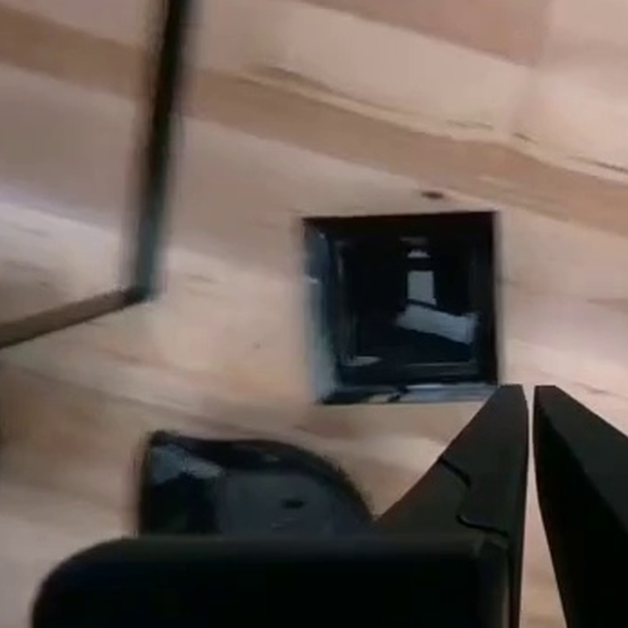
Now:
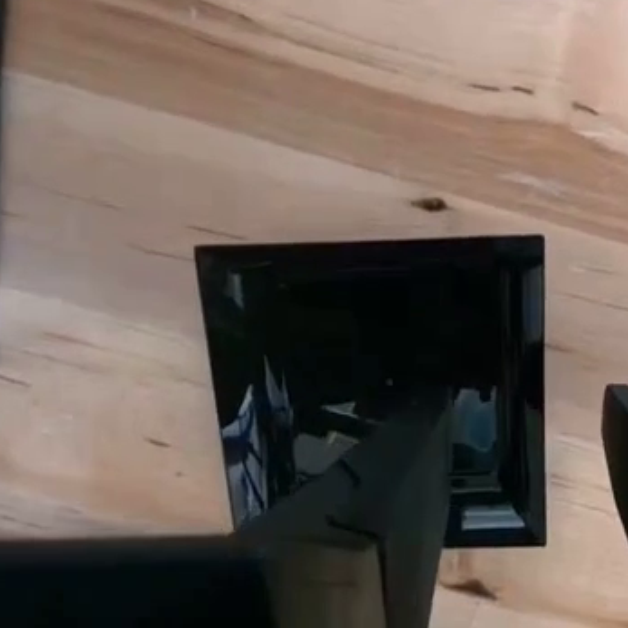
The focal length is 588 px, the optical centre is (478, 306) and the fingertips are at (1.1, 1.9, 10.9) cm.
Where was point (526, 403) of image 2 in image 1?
[491, 314]
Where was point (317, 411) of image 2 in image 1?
[362, 320]
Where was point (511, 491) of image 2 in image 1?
[485, 373]
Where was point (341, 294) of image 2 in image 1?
[380, 247]
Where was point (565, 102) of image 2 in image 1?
[512, 133]
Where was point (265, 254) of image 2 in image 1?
[337, 224]
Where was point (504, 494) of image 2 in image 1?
[481, 375]
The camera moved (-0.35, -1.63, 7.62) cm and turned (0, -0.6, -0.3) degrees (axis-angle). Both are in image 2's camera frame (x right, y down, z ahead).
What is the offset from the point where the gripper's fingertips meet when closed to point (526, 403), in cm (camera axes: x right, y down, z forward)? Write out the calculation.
In image 1: (491, 314)
Lens distortion: small
With the camera's turn undone = (491, 314) rotated by (0, 0.6, 0.3) degrees = (497, 314)
Parallax in y = 314 - 403 = -89 px
Pixels from centre = 314 - 306 = 8 px
Depth = (focal length * move down - pixels from centre * move ahead) / parallax = (588 * (-1.63) - 8 * 7.62) / (-89) = (-958.44 - 60.96) / (-89) = -1019.4 / (-89) = 11.5 cm
Right of the camera = (x - centre x) * depth / focal length = (526 - 478) * 11.5 / 588 = 0.9 cm
Down from the camera = (y - centre y) * depth / focal length = (403 - 306) * 11.5 / 588 = 1.9 cm
From the fingertips = (right, down, depth) - fingertips = (0.9, 1.9, 11.5) - (1.1, 1.9, 10.9) = (-0.2, 0.0, 0.6) cm
Between the fingers? maybe
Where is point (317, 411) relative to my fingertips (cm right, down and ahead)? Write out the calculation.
In image 1: (362, 320)
Lens distortion: small
With the camera's turn undone = (362, 320) rotated by (0, 0.6, 0.3) degrees = (368, 319)
Parallax in y = 319 - 411 = -92 px
Pixels from centre = 319 - 306 = 13 px
Depth = (focal length * move down - pixels from centre * move ahead) / parallax = (588 * (-1.63) - 13 * 7.62) / (-92) = (-958.44 - 99.06) / (-92) = -1057.5 / (-92) = 11.5 cm
Right of the camera = (x - centre x) * depth / focal length = (317 - 478) * 11.5 / 588 = -3.1 cm
Down from the camera = (y - centre y) * depth / focal length = (411 - 306) * 11.5 / 588 = 2.1 cm
From the fingertips = (right, down, depth) - fingertips = (-3.1, 2.1, 11.5) - (1.1, 1.9, 10.9) = (-4.2, 0.2, 0.6) cm
Between the fingers? maybe
